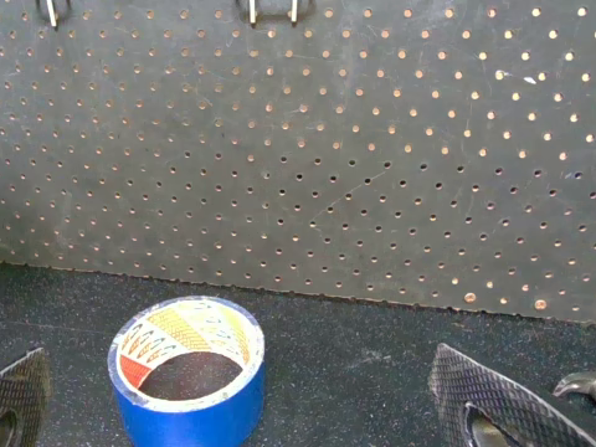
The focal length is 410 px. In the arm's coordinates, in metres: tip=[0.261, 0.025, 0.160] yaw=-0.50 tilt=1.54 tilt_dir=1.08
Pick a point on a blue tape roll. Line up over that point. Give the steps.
Blue tape roll: pixel (188, 371)
Spot straight below the gripper: below the image
Error right in the image ≈ -0.042 m
Error up in the image ≈ 0.124 m
Image right, in the arm's axes = (cos(yaw), sin(yaw)) = (cos(-0.50), sin(-0.50)) = (0.878, -0.479)
Image up, in the arm's axes = (-sin(yaw), cos(yaw)) = (0.479, 0.878)
Move = error right × image right + error up × image up = -0.042 × (0.878, -0.479) + 0.124 × (0.479, 0.878) = (0.023, 0.129) m
Target = tip + move = (0.261, 0.025) + (0.023, 0.129) = (0.284, 0.154) m
Distance to move = √(0.023² + 0.129²) = 0.131 m
Lined up to begin with (within 0.02 m)? 0.131 ≥ 0.02, so no
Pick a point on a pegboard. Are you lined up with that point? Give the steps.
Pegboard: pixel (343, 162)
Spot straight below the gripper: below the image
Error right in the image ≈ 0.070 m
Error up in the image ≈ 0.217 m
Image right, in the arm's axes = (cos(yaw), sin(yaw)) = (cos(-0.50), sin(-0.50)) = (0.878, -0.479)
Image up, in the arm's axes = (-sin(yaw), cos(yaw)) = (0.479, 0.878)
Move = error right × image right + error up × image up = 0.070 × (0.878, -0.479) + 0.217 × (0.479, 0.878) = (0.165, 0.157) m
Target = tip + move = (0.261, 0.025) + (0.165, 0.157) = (0.426, 0.182) m
Distance to move = √(0.165² + 0.157²) = 0.228 m
Lined up (within 0.02 m)? 0.228 ≥ 0.02, so no
